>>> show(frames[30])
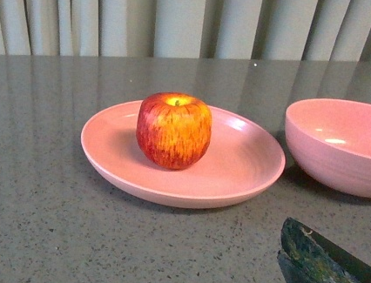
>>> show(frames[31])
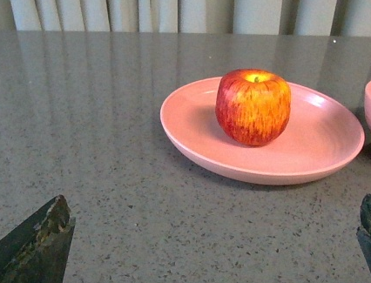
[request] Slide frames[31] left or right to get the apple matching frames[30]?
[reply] Left.
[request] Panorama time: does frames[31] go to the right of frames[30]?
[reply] No.
